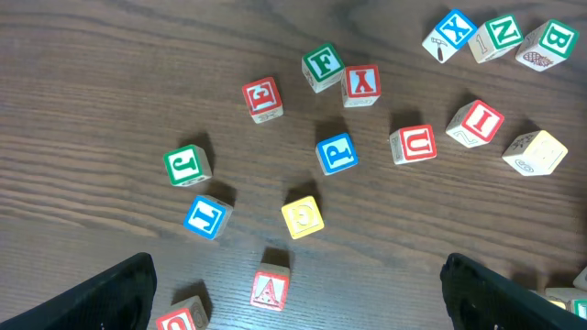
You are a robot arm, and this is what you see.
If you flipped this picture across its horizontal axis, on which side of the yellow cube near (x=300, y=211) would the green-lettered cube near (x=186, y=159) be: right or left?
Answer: left
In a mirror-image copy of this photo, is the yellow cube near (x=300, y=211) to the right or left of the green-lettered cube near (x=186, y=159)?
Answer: left
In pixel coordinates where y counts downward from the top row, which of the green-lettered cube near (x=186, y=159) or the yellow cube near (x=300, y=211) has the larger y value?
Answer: the yellow cube
